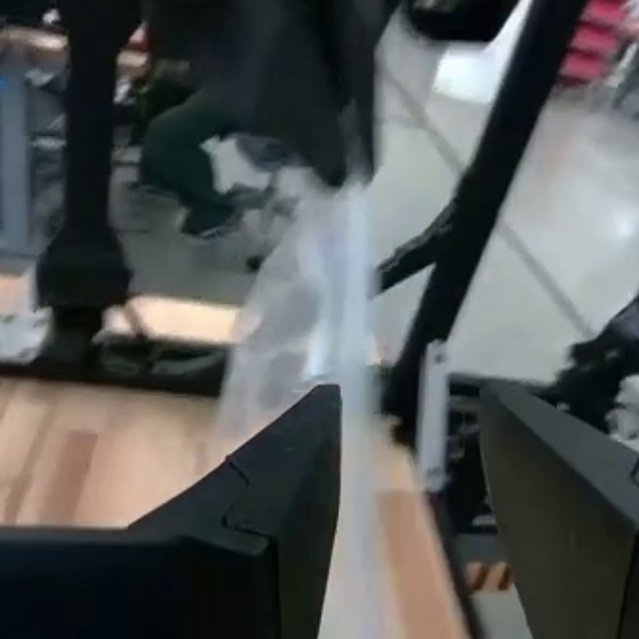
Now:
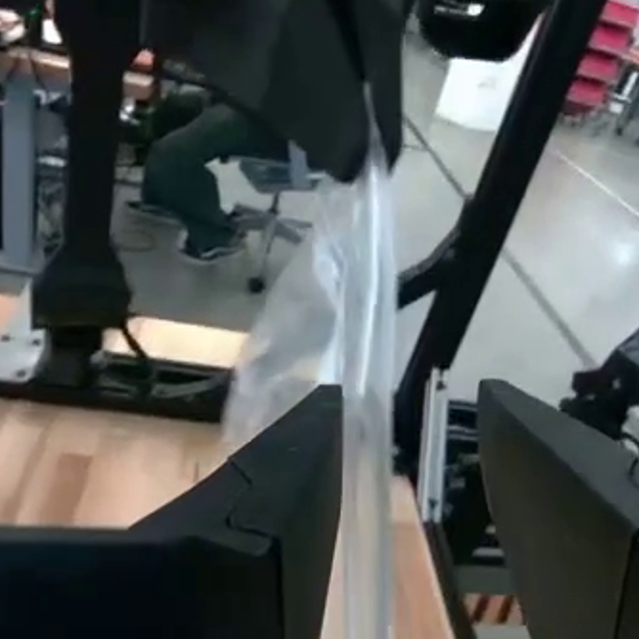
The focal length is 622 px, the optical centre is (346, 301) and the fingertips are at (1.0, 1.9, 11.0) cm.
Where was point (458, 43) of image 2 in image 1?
[444, 29]
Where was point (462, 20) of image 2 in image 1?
[442, 13]
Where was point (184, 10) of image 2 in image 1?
[182, 9]
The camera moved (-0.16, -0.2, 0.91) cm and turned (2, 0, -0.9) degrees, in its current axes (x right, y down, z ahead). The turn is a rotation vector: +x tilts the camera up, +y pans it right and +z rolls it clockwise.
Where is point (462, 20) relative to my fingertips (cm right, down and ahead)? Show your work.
Same point in image 1: (442, 13)
Lens distortion: too large to triangulate
Estimated depth ≈ 19.7 cm
Right of the camera = (x − centre x) × depth / focal length = (462 − 346) × 19.7 / 622 = 3.7 cm
Down from the camera = (y − centre y) × depth / focal length = (20 − 301) × 19.7 / 622 = -8.9 cm
From the fingertips = (right, down, depth) − fingertips = (3.7, -8.9, 19.7) − (1.0, 1.9, 11.0) = (2.7, -10.8, 8.7) cm
Between the fingers? no
